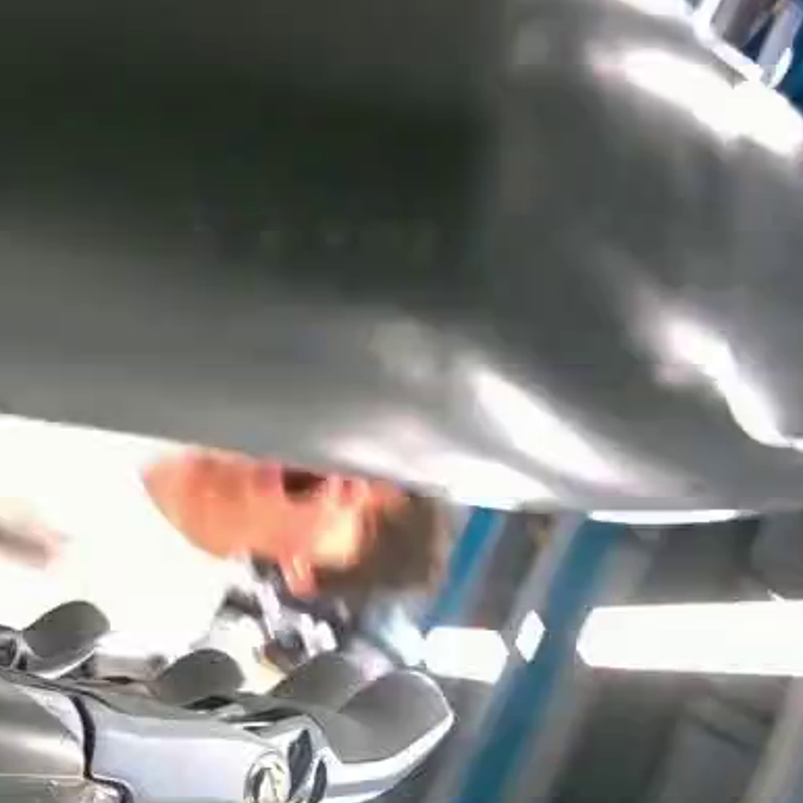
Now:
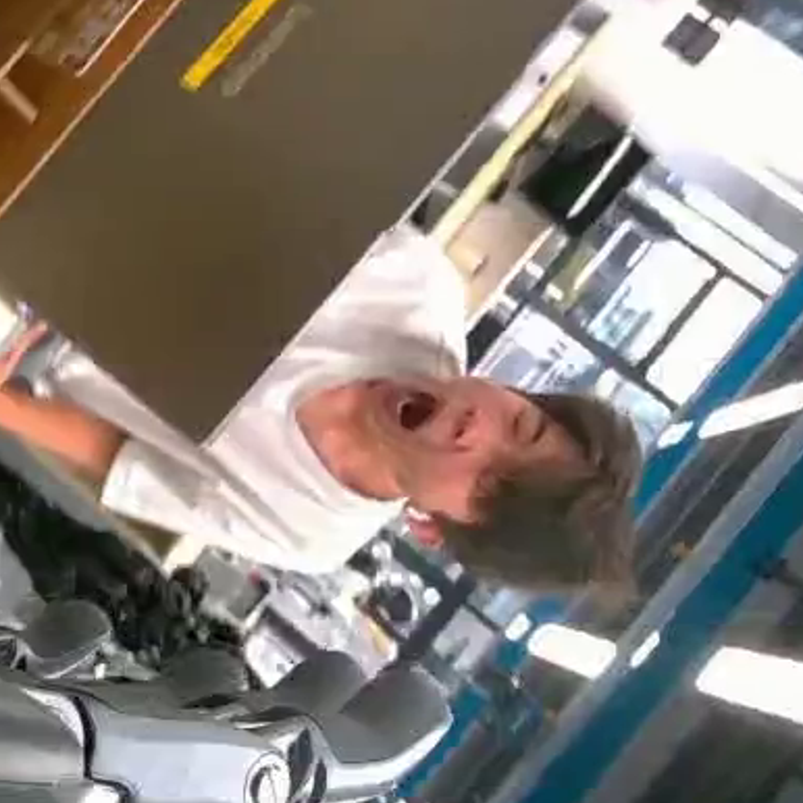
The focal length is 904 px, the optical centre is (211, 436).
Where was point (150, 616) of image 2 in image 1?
hidden
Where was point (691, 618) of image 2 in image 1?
[562, 596]
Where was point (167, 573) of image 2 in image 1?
hidden
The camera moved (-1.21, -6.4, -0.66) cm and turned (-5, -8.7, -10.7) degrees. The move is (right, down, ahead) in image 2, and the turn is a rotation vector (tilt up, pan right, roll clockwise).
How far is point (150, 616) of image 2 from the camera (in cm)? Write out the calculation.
In image 1: hidden, so can't triangulate
Depth ≈ 212.5 cm
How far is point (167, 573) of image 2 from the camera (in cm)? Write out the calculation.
In image 1: hidden, so can't triangulate
Depth ≈ 223.8 cm
